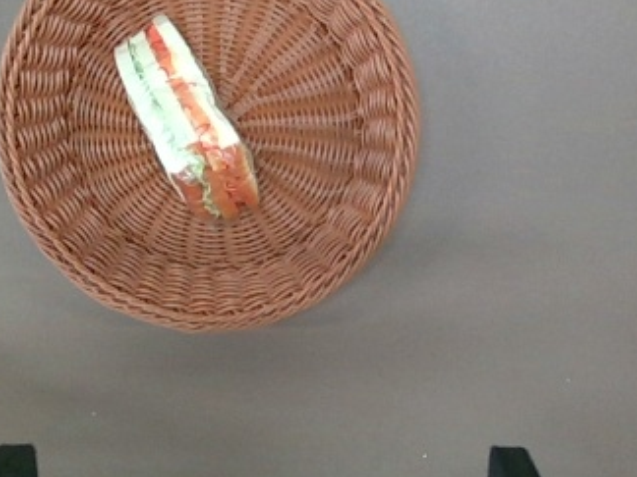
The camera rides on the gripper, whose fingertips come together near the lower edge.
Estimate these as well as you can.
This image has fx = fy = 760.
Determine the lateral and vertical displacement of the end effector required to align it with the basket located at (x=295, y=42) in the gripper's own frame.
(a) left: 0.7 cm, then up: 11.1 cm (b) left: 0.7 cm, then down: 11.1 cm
a
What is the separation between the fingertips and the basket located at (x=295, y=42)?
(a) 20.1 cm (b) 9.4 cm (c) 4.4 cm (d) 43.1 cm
d
